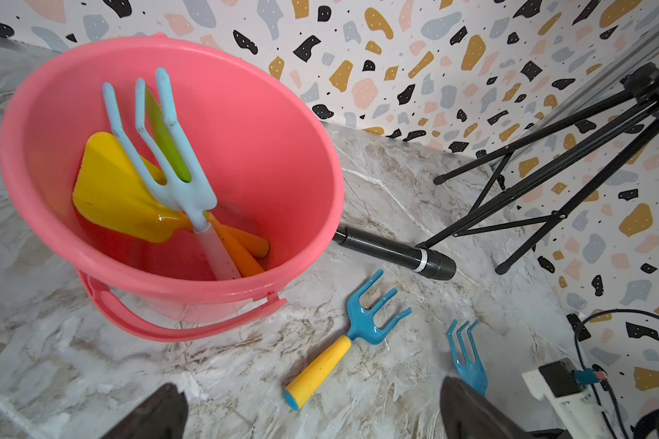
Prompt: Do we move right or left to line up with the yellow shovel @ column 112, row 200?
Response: Left

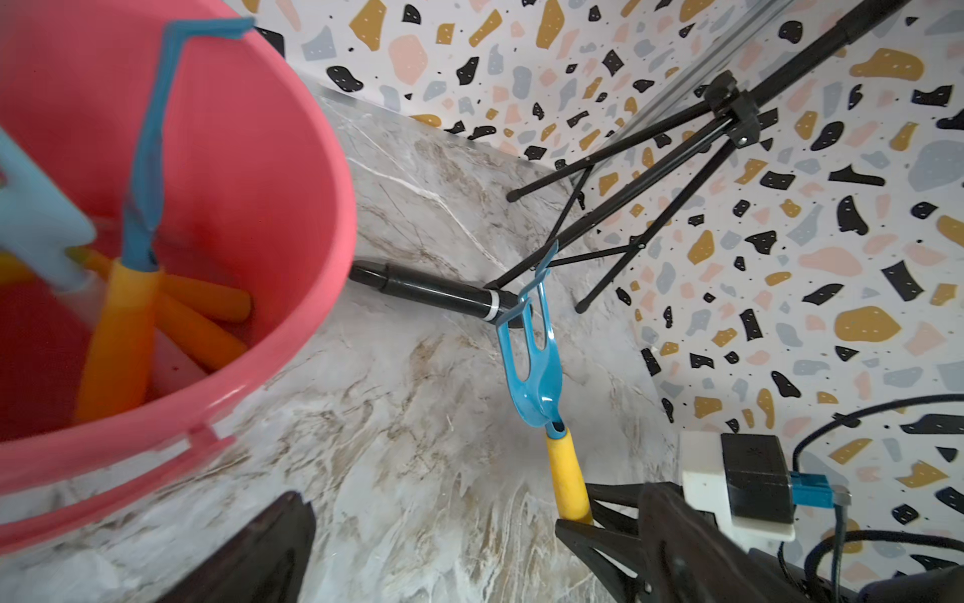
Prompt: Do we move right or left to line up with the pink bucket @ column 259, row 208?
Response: Left

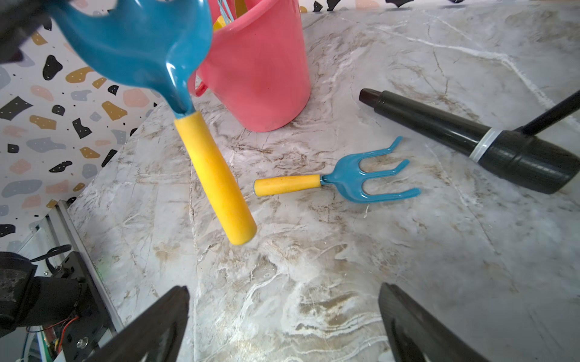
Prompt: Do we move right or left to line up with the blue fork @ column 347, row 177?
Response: Right

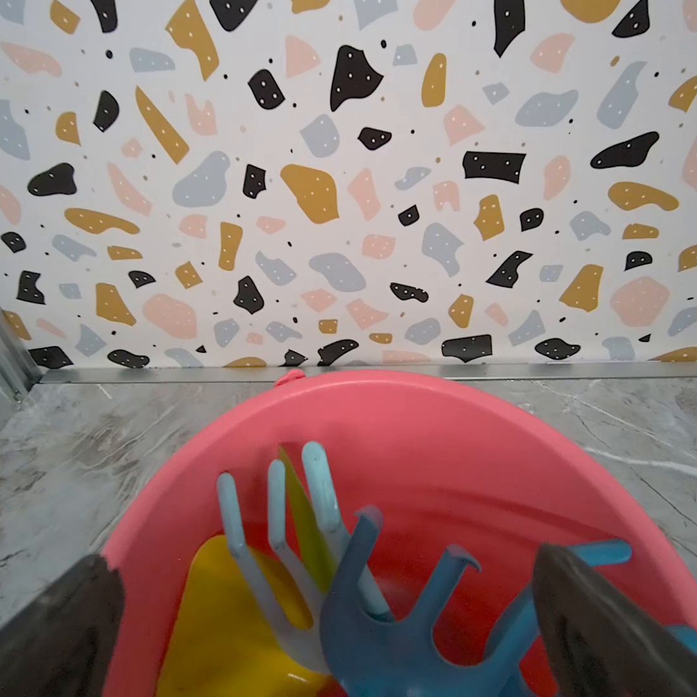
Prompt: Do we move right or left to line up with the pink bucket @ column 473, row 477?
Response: Right

